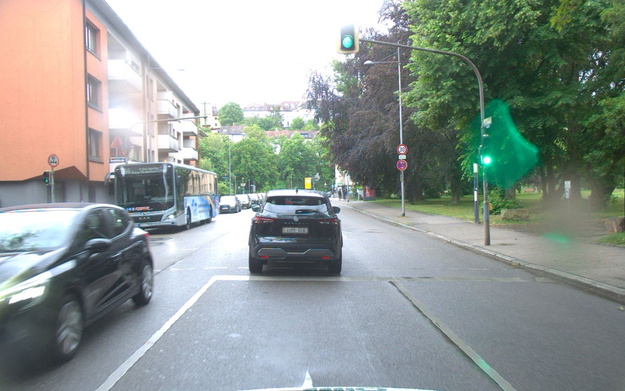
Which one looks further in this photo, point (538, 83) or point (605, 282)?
point (538, 83)

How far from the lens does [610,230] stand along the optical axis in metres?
15.3

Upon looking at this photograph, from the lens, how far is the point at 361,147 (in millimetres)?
46705

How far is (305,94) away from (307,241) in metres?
48.1

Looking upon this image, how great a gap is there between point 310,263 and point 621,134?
64.5ft

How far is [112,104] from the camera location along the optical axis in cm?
3497

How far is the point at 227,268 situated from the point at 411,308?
4866 millimetres

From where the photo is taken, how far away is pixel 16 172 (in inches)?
988

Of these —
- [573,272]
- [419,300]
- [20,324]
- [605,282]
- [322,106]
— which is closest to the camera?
[20,324]

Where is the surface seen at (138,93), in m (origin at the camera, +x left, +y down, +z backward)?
(12.02, -6.30, -35.18)

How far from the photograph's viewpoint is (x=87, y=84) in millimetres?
27159

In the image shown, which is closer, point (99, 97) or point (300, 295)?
point (300, 295)

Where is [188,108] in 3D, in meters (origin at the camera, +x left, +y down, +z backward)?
(15.12, -9.42, -61.75)

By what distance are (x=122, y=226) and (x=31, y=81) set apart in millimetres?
21953

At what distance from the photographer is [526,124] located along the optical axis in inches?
985

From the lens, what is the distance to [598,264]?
10.7 m

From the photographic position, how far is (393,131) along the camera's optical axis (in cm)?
3500

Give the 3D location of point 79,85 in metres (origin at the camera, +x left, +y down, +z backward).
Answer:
(11.84, -5.08, -26.17)

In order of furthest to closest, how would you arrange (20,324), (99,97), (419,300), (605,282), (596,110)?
(99,97) → (596,110) → (605,282) → (419,300) → (20,324)

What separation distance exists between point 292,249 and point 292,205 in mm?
752

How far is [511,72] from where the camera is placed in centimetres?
2565

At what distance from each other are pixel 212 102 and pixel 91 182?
8.39m

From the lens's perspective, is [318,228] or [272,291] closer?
[272,291]
